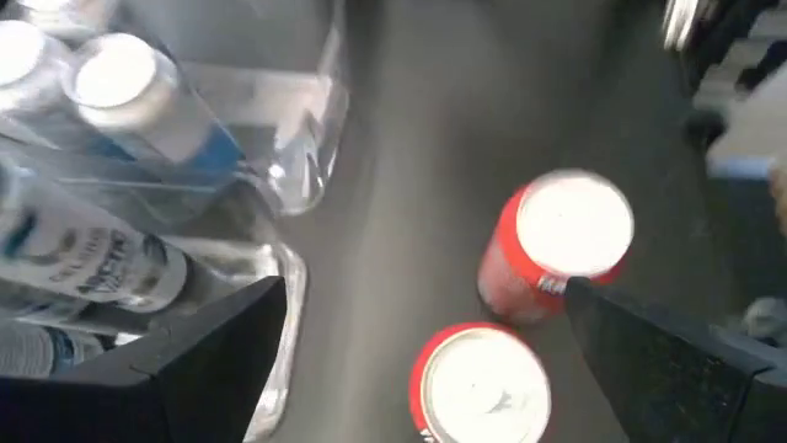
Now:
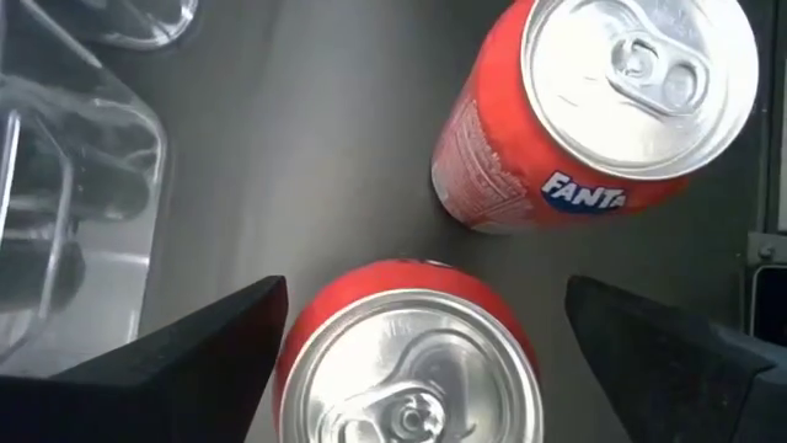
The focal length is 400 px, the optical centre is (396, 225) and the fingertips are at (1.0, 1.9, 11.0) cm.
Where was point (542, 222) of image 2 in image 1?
[545, 305]
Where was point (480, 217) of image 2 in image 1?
[512, 309]
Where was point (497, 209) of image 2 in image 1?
[519, 302]
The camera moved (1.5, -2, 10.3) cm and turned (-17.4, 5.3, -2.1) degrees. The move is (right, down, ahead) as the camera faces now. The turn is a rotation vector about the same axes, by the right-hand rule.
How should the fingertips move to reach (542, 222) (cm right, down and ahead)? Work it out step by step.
In image 1: (545, 305)
Lens distortion: small
With the camera's turn undone = (545, 305) rotated by (17.4, -5.3, 2.1) degrees = (501, 186)
Disparity in x = 501 − 542 = -41 px
Pixels from centre = 501 − 396 = 105 px
Depth = (focal length × move right − pixels from centre × move ahead) / disparity = (400 × 1.5 − 105 × 10.3) / (-41) = (600 − 1081.5) / (-41) = -481.5 / (-41) = 11.7 cm
Right of the camera = (x − centre x) × depth / focal length = (542 − 396) × 11.7 / 400 = 4.3 cm
Down from the camera = (y − centre y) × depth / focal length = (222 − 225) × 11.7 / 400 = -0.1 cm
Offset = (right, down, depth) − fingertips = (4.3, -0.1, 11.7) − (1.0, 1.9, 11.0) = (3.3, -2.0, 0.7) cm
Would closing now pinch that exact spot? maybe
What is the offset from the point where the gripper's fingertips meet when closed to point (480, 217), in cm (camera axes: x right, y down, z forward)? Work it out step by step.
In image 1: (512, 309)
Lens distortion: small, but the parallax is too slight for a reliable depth
Depth ≈ 15.7 cm
Right of the camera = (x − centre x) × depth / focal length = (480 − 396) × 15.7 / 400 = 3.3 cm
Down from the camera = (y − centre y) × depth / focal length = (217 − 225) × 15.7 / 400 = -0.3 cm
Offset = (right, down, depth) − fingertips = (3.3, -0.3, 15.7) − (1.0, 1.9, 11.0) = (2.3, -2.2, 4.7) cm
Would closing now pinch that exact spot? no
